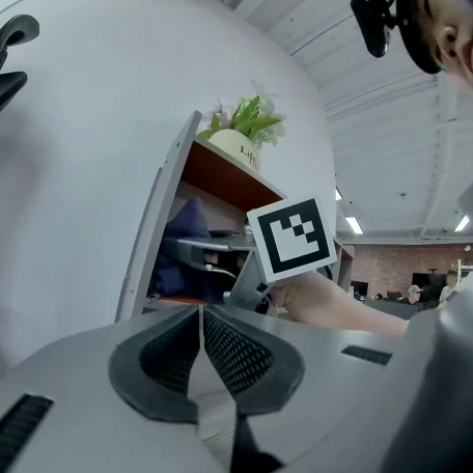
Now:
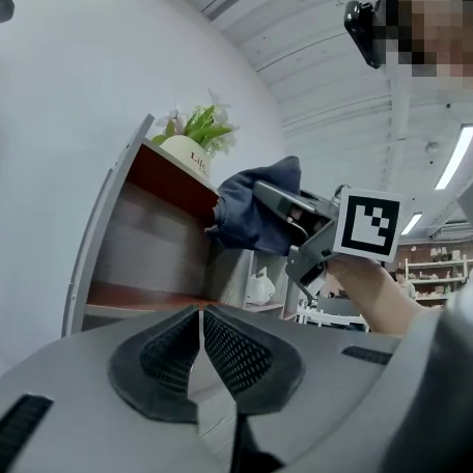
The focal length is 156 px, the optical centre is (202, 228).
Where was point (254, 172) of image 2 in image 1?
moved
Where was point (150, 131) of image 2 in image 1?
[199, 127]
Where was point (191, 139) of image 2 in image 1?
[238, 132]
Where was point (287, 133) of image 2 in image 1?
[332, 118]
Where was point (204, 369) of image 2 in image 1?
hidden
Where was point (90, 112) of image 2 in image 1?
[136, 115]
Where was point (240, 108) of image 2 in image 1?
[280, 96]
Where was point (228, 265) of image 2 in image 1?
hidden
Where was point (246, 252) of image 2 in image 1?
hidden
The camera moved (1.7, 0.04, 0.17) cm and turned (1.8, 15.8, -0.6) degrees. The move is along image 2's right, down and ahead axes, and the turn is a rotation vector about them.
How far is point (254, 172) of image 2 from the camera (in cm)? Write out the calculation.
In image 1: it moved, so can't triangulate
Depth ≈ 22.4 cm
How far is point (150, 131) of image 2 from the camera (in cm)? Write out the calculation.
In image 1: (199, 127)
Lens distortion: too large to triangulate
Depth ≈ 31.9 cm
